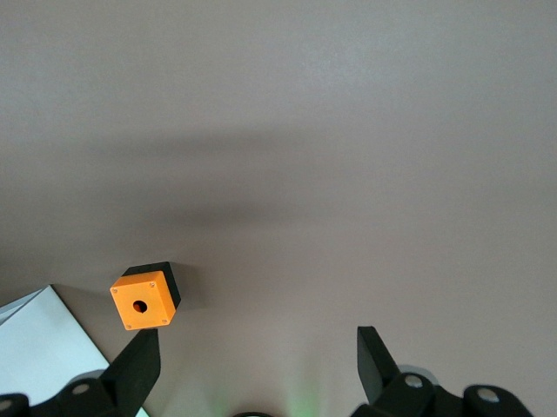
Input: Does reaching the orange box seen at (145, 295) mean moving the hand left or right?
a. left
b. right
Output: a
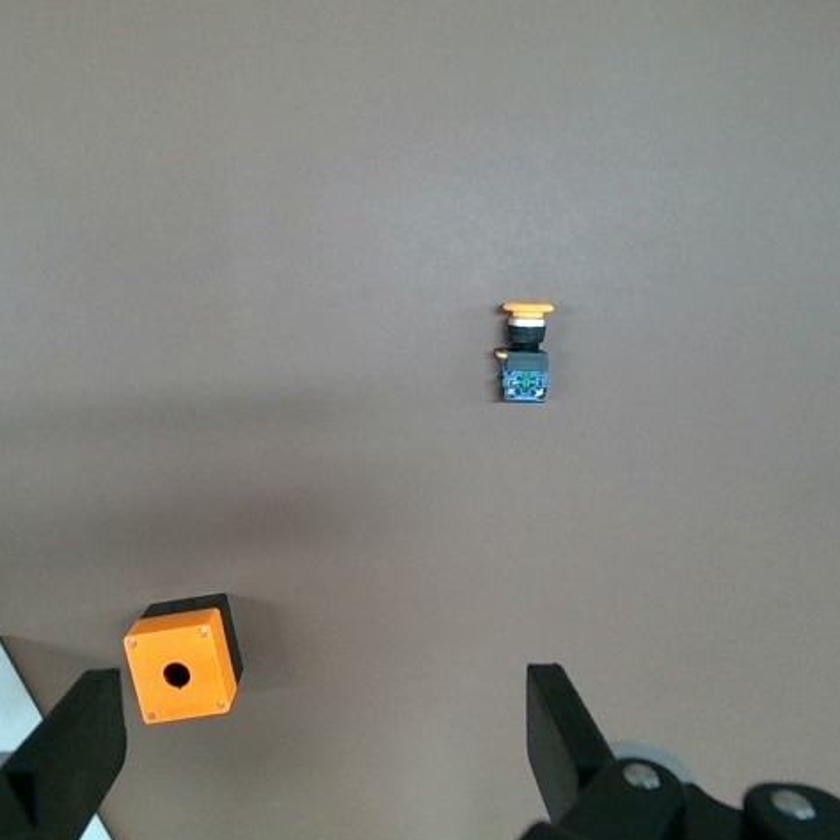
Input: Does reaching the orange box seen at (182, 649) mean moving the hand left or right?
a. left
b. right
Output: a
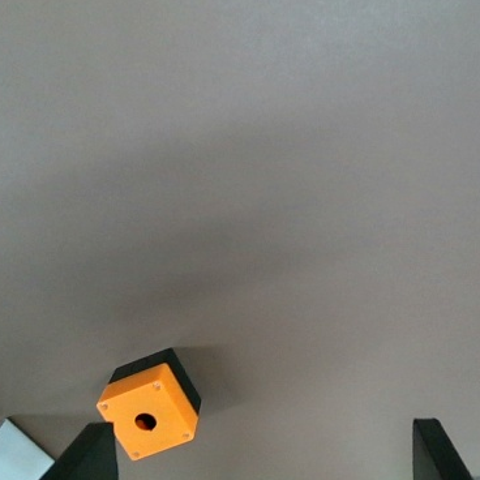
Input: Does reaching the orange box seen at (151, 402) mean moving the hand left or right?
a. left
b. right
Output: a
